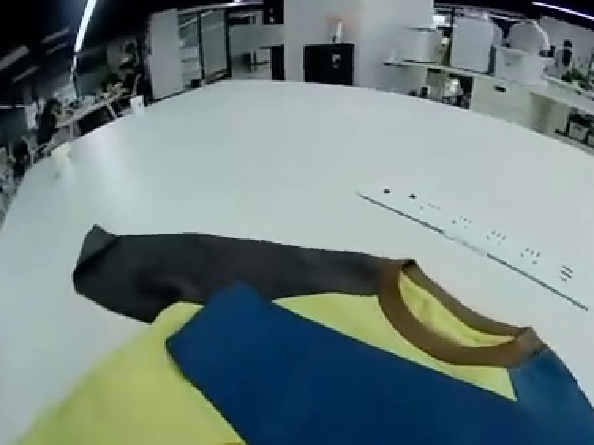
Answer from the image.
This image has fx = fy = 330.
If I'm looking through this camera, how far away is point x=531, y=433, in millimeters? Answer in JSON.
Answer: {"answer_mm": 129}
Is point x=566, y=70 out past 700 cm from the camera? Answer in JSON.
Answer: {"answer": false}
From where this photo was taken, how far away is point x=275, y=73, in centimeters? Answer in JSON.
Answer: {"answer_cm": 348.4}
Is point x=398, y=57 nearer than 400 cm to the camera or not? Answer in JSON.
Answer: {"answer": true}
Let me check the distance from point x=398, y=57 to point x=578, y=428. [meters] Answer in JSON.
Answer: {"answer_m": 2.748}
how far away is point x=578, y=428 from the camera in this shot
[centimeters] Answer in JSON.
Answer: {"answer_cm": 12.0}
